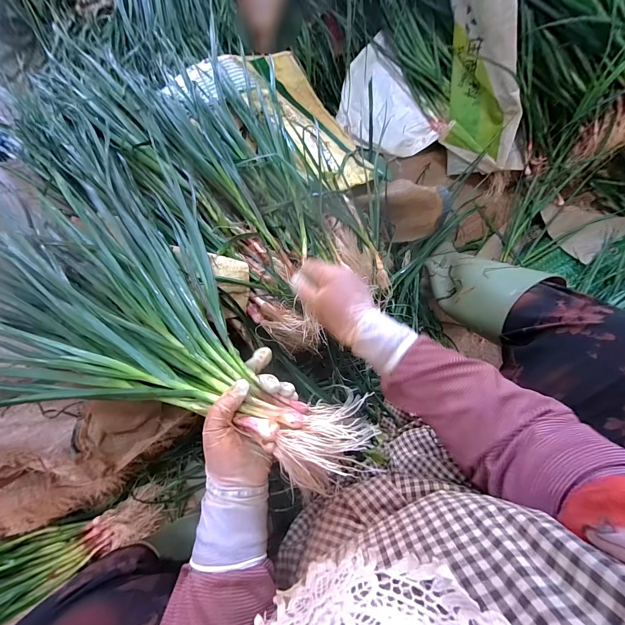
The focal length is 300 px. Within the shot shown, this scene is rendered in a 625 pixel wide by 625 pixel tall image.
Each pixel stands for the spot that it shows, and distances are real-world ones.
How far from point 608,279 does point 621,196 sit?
0.816 ft

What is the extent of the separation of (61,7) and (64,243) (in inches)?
40.36

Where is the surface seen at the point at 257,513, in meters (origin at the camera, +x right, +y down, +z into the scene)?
(-0.051, 0.188, 0.281)

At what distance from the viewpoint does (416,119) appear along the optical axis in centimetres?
78.2

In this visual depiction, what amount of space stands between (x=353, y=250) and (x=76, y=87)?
53.9cm

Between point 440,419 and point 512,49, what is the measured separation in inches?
27.52

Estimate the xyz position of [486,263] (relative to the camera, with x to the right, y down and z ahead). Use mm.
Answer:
(313, -88, 544)

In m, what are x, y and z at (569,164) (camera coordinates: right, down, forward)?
(0.582, -0.335, 0.685)

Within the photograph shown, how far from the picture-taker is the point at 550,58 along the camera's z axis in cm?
57.7

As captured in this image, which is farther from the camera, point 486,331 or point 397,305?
point 397,305

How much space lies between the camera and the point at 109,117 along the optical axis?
47.1 centimetres

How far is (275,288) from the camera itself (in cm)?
44.3

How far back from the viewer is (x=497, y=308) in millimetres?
473

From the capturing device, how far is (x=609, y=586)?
0.126 meters

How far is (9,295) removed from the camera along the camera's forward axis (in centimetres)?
37.3

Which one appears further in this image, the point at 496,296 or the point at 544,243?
the point at 544,243

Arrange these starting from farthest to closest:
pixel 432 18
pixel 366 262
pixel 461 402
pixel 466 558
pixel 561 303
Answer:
pixel 432 18, pixel 366 262, pixel 561 303, pixel 461 402, pixel 466 558

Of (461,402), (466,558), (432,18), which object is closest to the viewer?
(466,558)

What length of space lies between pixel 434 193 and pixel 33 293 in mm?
646

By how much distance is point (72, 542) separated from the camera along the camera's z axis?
525 mm

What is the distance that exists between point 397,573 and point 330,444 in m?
0.106

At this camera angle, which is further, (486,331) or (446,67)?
(446,67)

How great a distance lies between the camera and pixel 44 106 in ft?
1.516
